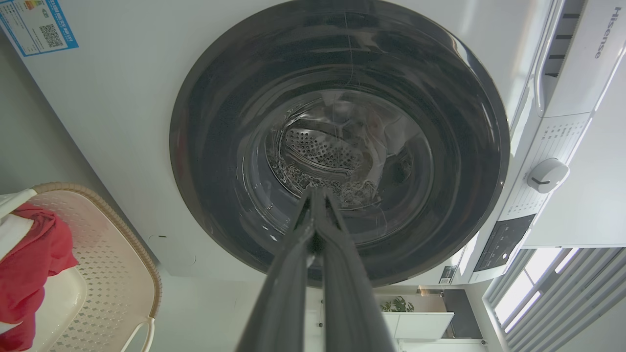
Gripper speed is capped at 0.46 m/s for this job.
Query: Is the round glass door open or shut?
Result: The round glass door is shut.
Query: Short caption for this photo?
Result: Gripper in front of a front-loading washing machine
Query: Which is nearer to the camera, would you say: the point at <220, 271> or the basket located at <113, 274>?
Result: the basket located at <113, 274>
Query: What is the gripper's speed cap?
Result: The gripper's speed is capped at 0.46 m/s.
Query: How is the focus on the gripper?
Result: Blurry, especially nearest the camera
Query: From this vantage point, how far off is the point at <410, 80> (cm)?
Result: 28.6 cm
